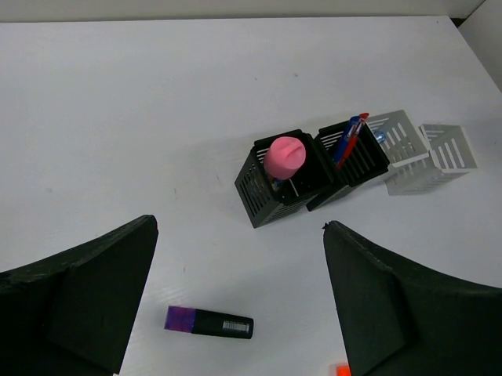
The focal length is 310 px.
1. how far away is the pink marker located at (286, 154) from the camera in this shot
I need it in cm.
33.4 centimetres
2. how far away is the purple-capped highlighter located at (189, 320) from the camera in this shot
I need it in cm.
35.0 centimetres
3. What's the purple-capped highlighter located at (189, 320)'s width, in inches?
1.0 inches
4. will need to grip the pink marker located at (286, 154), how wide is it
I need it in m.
0.050 metres
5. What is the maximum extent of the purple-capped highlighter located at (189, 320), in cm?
10.3 centimetres
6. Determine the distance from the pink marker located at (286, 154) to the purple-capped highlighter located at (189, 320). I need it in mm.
217 millimetres
